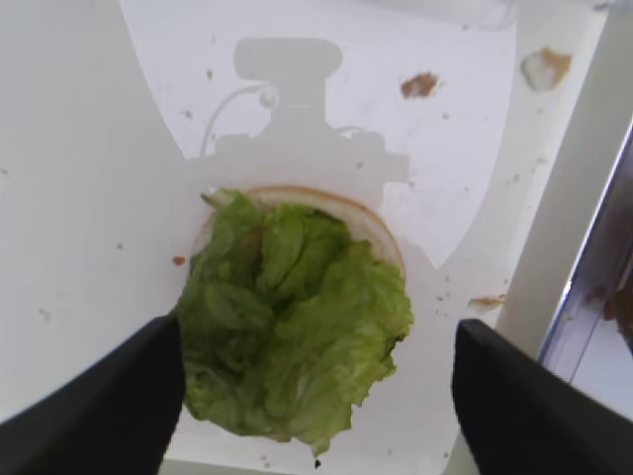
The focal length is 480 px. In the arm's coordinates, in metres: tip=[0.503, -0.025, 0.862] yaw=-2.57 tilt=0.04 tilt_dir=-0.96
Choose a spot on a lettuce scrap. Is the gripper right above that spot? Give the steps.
Lettuce scrap: pixel (293, 317)
Spot straight below the gripper: (318, 260)
Error right in the picture: about -0.008 m
Error up in the picture: about -0.013 m
Picture right, in the arm's axes = (cos(yaw), sin(yaw)) = (cos(-2.57), sin(-2.57)) = (-0.841, -0.541)
Picture up, in the arm's axes = (-sin(yaw), cos(yaw)) = (0.541, -0.841)
Move = error right * picture right + error up * picture up = -0.008 * (-0.841, -0.541) + (-0.013) * (0.541, -0.841) = (0.000, 0.015) m
New position = tip + move = (0.503, -0.025) + (0.000, 0.015) = (0.503, -0.010) m
Length of the move = sqrt(0.000^2 + 0.015^2) = 0.015 m
Lined up (within 0.02 m)? 0.015 < 0.02, so yes
